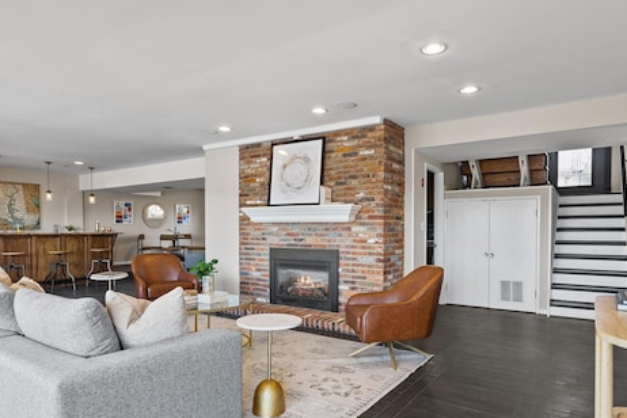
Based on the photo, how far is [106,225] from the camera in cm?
1074

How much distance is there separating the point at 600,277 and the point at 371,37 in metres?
4.90

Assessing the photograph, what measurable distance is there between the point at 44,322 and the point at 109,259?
8.06 metres

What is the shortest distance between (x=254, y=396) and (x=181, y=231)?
35.1 feet

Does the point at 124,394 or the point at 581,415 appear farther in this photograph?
the point at 581,415

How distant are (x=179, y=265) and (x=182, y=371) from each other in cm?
385

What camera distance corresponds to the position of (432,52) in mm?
3010

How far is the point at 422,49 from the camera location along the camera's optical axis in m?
2.97

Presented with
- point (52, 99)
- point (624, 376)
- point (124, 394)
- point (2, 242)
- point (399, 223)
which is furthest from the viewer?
point (2, 242)

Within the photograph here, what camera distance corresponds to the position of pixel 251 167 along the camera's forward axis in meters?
5.89

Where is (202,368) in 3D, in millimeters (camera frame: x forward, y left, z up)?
(2108, 587, -849)

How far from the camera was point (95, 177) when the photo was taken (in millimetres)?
9619

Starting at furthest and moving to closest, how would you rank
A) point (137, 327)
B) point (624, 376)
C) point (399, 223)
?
point (399, 223)
point (624, 376)
point (137, 327)

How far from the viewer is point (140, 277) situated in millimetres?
5312

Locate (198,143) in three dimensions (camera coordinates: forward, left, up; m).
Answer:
(6.25, 1.76, 1.00)

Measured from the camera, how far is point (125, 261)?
1125cm

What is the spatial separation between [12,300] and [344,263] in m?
3.41

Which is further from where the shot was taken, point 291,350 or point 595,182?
point 595,182

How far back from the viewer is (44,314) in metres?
2.02

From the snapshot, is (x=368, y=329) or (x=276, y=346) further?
(x=276, y=346)

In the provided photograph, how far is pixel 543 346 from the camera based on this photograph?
3973 mm

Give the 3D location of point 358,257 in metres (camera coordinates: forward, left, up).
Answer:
(4.89, -0.56, -0.60)

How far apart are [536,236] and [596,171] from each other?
342 cm
